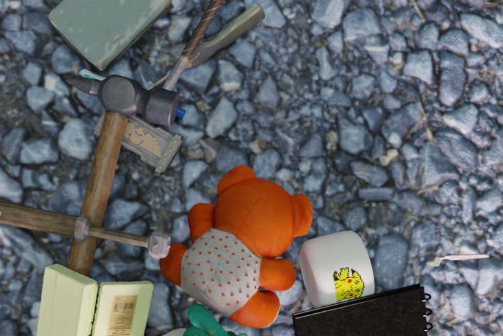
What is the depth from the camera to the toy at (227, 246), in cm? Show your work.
Opposite edges: (275, 182), (208, 308)
Real size parallel to the image plane ≈ 17.2 cm
Size in the image = √((275 − 208)² + (308 − 182)²) = 143 px
Focal length ≈ 630 px
Depth = focal length × real size ÷ size in the image = 630 × 17.2 ÷ 143 = 75.8 cm
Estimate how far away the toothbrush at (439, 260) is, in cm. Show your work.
Opposite edges: (427, 260), (488, 257)
Real size parallel to the image plane ≈ 7.2 cm
Size in the image = √((488 − 427)² + (260 − 257)²) = 61 px
Depth = focal length × real size ÷ size in the image = 630 × 7.2 ÷ 61 = 74.4 cm
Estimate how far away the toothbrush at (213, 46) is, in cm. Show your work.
Opposite edges: (150, 89), (261, 6)
Real size parallel to the image plane ≈ 17.7 cm
Size in the image = √((261 − 150)² + (89 − 6)²) = 139 px
Depth = focal length × real size ÷ size in the image = 630 × 17.7 ÷ 139 = 80.2 cm
